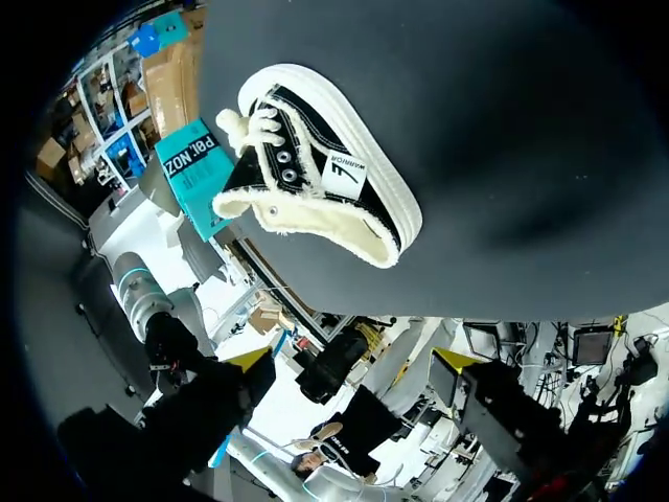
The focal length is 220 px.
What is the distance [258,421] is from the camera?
2.802m

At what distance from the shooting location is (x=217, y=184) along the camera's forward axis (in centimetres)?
42.3

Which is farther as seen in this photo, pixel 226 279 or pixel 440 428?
pixel 440 428

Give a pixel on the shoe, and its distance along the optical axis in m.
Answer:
(315, 168), 0.162 m

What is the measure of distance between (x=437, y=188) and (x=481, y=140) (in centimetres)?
6.2

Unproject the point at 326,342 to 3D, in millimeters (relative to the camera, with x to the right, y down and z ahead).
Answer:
(-156, 542, 1506)

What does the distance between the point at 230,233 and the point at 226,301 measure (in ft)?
5.069

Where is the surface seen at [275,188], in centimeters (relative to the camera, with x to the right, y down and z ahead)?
(-5.3, -5.6, 14.6)

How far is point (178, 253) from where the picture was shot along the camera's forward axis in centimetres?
260.6

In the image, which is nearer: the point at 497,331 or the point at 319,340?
the point at 497,331

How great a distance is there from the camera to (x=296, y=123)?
156 mm

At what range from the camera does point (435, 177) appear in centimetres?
16.4

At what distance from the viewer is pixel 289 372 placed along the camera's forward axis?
3166 millimetres

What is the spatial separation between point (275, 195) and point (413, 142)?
4.62 inches

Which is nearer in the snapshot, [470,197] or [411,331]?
[470,197]

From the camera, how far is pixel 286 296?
1.416 m

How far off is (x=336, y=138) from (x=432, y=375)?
187 mm

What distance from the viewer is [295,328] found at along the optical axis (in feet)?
5.375
